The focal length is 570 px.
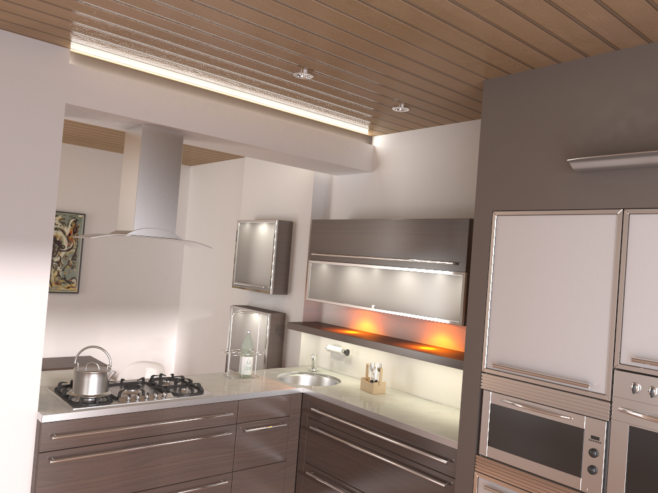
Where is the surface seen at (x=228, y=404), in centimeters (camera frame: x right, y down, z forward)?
(-60, 94, 339)

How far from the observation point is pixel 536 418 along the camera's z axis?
8.11ft

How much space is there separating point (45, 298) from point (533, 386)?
2.33m

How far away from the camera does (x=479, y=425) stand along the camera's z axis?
8.88 feet

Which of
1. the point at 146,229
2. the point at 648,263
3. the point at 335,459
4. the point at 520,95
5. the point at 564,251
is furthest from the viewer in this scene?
the point at 335,459

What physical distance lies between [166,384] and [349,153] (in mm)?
1978

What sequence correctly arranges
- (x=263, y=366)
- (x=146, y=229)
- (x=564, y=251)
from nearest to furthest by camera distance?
(x=564, y=251), (x=146, y=229), (x=263, y=366)

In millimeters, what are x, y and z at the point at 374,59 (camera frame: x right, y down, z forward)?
(213, -869, 2644)

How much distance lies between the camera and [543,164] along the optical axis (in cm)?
253

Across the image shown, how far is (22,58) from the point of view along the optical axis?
2695mm

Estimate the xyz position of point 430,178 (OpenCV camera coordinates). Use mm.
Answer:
(678, -456, 3794)

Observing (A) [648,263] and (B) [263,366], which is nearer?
(A) [648,263]

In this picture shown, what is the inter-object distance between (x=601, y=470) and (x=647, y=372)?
44cm

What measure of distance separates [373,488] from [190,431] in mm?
1085

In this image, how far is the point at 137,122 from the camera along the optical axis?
10.3 ft

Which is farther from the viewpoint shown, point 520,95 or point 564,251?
point 520,95

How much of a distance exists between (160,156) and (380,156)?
1634 millimetres

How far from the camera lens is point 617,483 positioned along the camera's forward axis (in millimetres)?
2197

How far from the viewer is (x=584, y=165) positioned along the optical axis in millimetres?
2328

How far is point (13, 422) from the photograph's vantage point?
2721mm

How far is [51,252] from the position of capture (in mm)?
2803

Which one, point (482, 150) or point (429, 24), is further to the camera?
point (482, 150)

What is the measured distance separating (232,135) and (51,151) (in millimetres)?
1031
